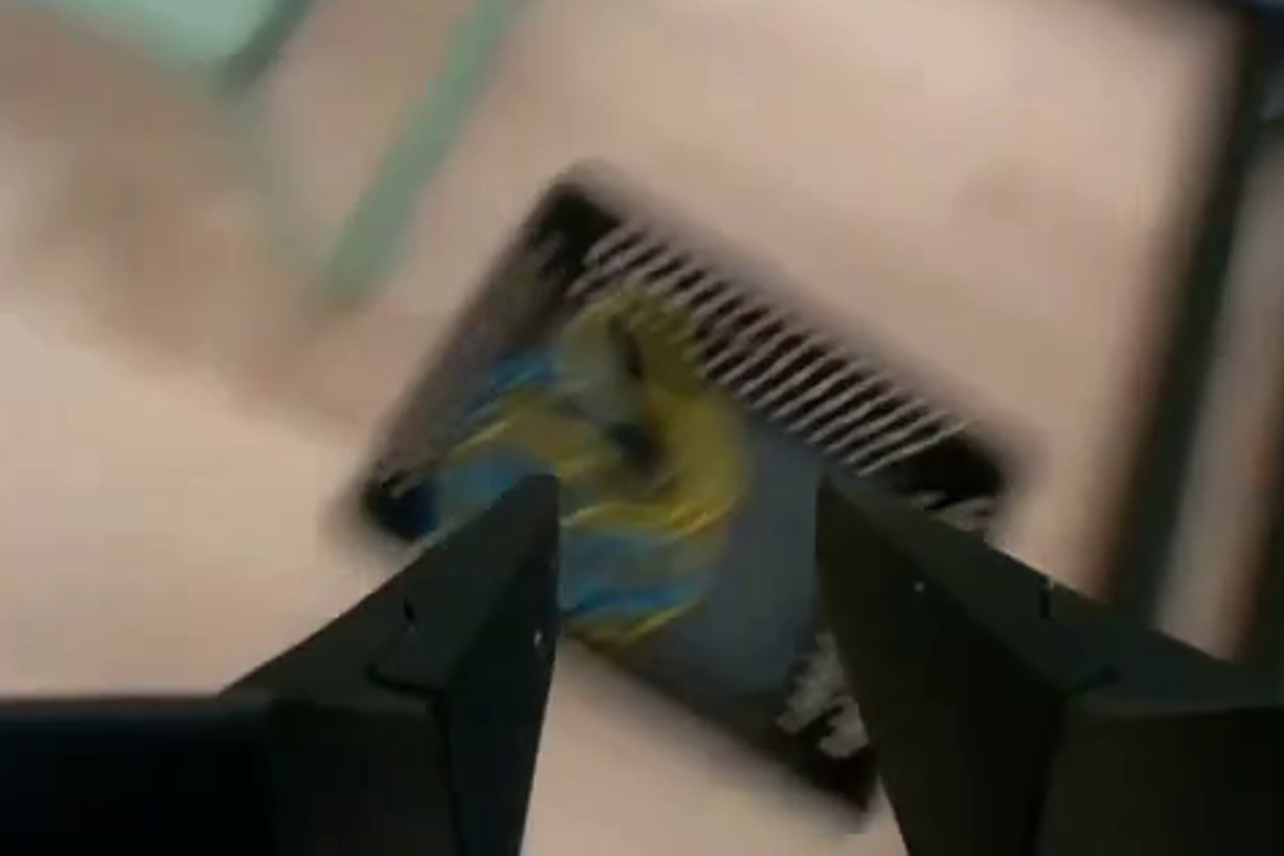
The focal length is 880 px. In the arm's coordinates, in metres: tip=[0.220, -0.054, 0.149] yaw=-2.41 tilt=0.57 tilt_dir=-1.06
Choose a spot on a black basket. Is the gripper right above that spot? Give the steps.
Black basket: at (797, 369)
Where the gripper would land: (577, 527)
Offset right in the picture ≈ 0.062 m
Offset up in the picture ≈ 0.047 m
Picture right, in the arm's axes = (cos(yaw), sin(yaw)) = (cos(-2.41), sin(-2.41)) = (-0.744, -0.668)
Picture up, in the arm's axes = (-sin(yaw), cos(yaw)) = (0.668, -0.744)
Move = offset right · picture right + offset up · picture up = 0.062 · (-0.744, -0.668) + 0.047 · (0.668, -0.744) = (-0.015, -0.076) m
Goal = tip + move = (0.220, -0.054) + (-0.015, -0.076) = (0.205, -0.130) m
Distance to move = √((-0.015)² + (-0.076)²) = 0.077 m
Lined up (within 0.02 m)? 0.077 ≥ 0.02, so no
